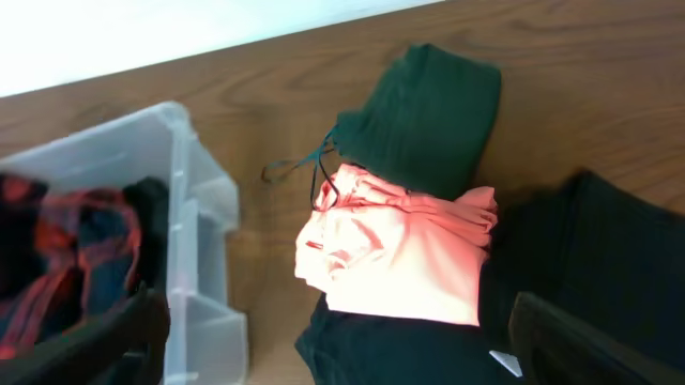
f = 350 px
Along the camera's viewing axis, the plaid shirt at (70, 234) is 0.347 meters out.
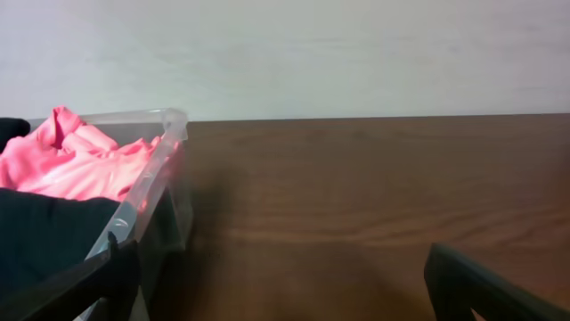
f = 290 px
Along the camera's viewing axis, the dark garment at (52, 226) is 0.204 meters out.
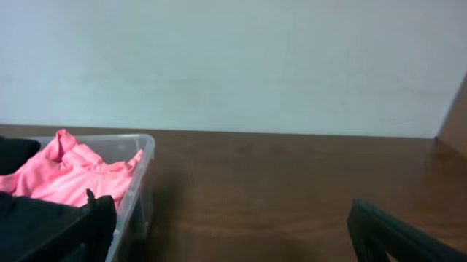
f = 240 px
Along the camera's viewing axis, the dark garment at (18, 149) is 0.313 meters out.
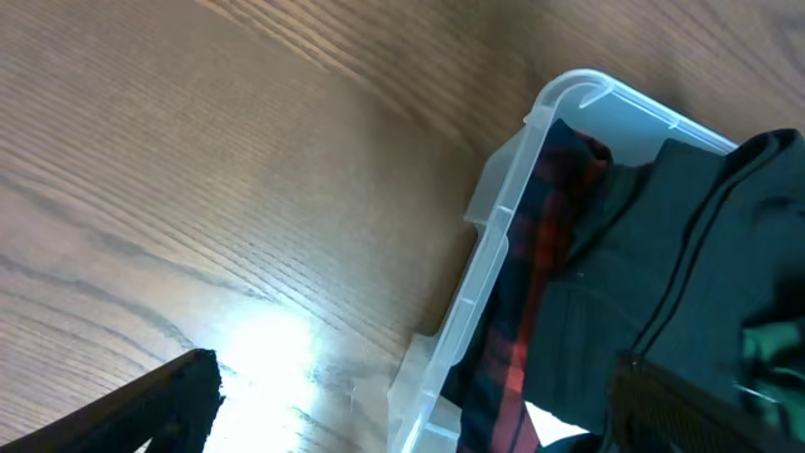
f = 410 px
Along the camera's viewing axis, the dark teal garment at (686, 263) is 0.211 meters out.
